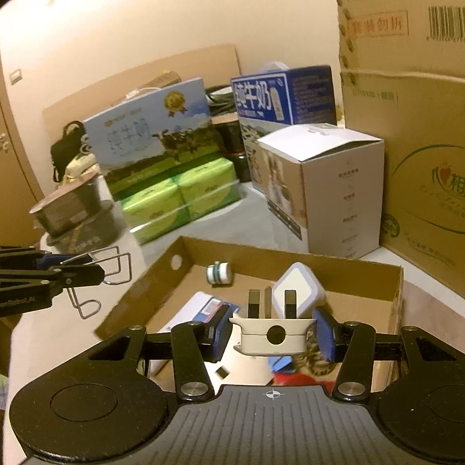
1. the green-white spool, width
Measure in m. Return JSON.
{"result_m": 0.040}
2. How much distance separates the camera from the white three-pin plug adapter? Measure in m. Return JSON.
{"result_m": 0.124}
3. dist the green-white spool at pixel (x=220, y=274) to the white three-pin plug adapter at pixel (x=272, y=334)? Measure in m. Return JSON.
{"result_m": 0.273}
